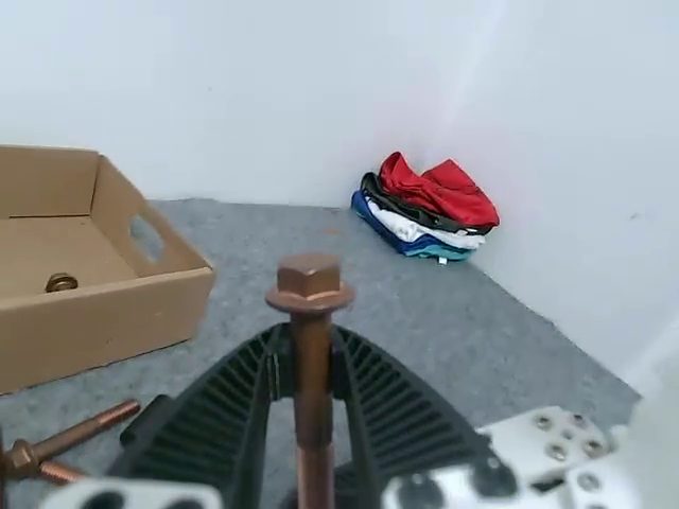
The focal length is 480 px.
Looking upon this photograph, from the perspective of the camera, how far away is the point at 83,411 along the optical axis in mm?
286

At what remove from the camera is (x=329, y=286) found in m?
0.113

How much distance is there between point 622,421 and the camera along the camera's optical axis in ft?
1.733

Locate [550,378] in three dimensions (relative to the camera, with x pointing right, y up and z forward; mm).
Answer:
(242, -141, 548)

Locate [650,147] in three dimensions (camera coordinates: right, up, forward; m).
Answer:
(0.379, 0.129, 0.581)

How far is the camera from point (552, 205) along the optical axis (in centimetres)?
67.2

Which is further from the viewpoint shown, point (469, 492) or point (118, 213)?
point (118, 213)

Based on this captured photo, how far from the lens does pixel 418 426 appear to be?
8.6 cm

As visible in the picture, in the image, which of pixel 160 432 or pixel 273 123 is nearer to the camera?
pixel 160 432

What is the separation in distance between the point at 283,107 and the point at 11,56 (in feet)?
0.907

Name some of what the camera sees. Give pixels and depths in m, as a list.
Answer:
- bolt (309, 351): 0.114 m

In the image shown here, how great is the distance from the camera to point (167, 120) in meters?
0.503

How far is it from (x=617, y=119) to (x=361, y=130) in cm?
32.7

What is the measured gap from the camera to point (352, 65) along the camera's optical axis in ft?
1.983

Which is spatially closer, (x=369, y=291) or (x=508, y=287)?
(x=369, y=291)

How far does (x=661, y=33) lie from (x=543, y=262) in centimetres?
31.2

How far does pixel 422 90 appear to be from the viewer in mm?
705

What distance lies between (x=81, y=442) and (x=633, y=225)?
629 mm
